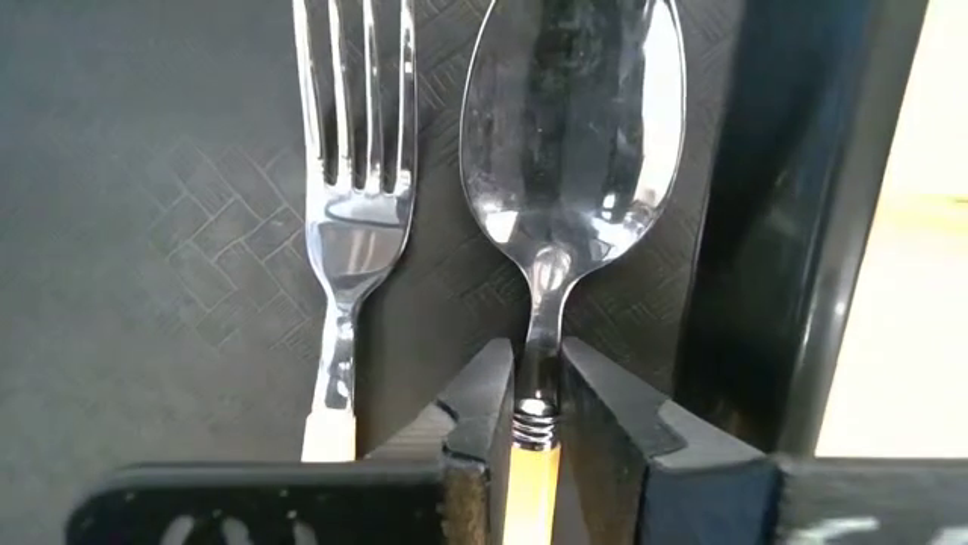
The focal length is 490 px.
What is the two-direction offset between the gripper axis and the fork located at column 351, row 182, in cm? The gripper should go 4.1cm to the left and 3.7cm up.
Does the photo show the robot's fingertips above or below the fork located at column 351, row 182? The robot's fingertips appear below the fork located at column 351, row 182 in the photo.
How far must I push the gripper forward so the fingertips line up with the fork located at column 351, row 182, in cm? Still 1.0cm.
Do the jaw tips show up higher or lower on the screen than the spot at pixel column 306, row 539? The jaw tips are higher in the shot.
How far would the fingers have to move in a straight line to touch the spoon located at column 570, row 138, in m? It measures 0.048m.
